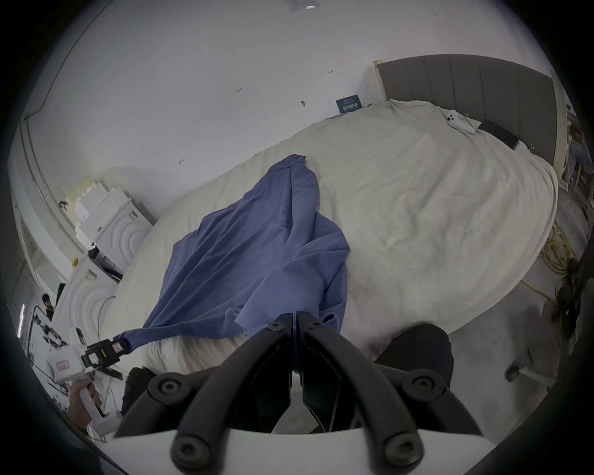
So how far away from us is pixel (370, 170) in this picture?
The camera is 40.1 cm from pixel (370, 170).

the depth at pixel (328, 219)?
Somewhere near 33.7 cm.

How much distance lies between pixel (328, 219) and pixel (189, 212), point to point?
roughly 76.5 cm

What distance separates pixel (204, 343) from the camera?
It's about 26.6 cm away.

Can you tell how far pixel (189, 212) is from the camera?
That's 79.0 cm.

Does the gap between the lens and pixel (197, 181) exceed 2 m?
No.

